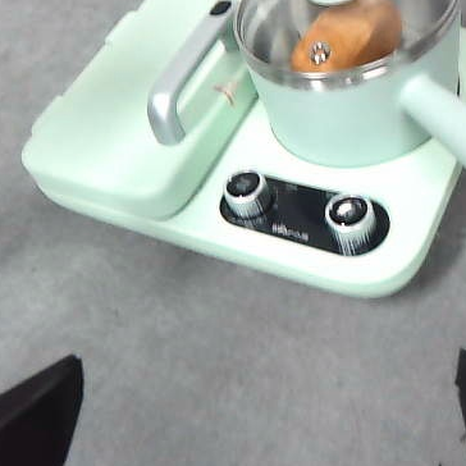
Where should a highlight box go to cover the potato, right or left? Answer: Right.
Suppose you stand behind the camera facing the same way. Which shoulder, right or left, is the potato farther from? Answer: Left.
